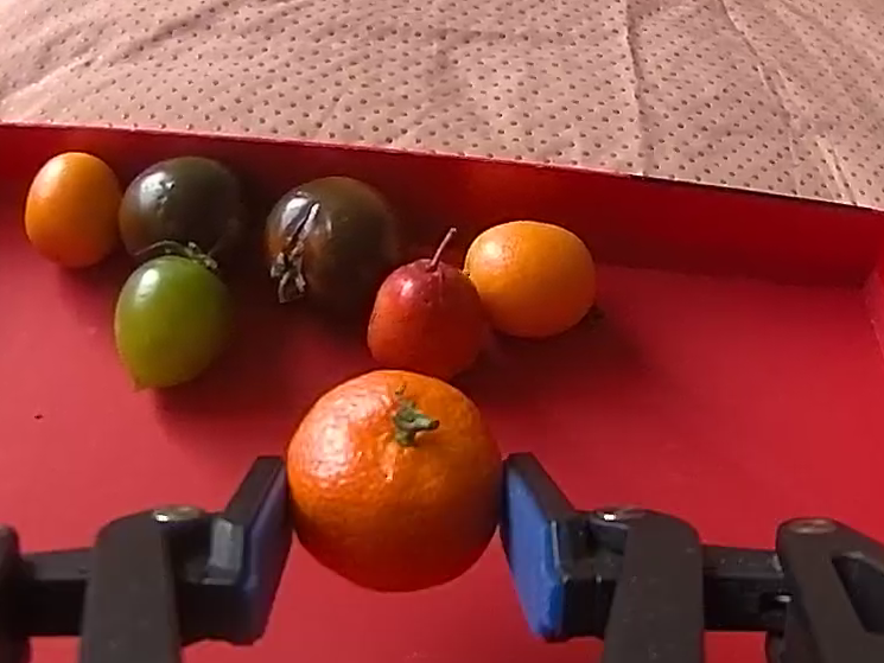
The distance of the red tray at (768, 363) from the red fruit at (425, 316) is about 11cm.
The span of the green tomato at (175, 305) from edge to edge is 3cm.
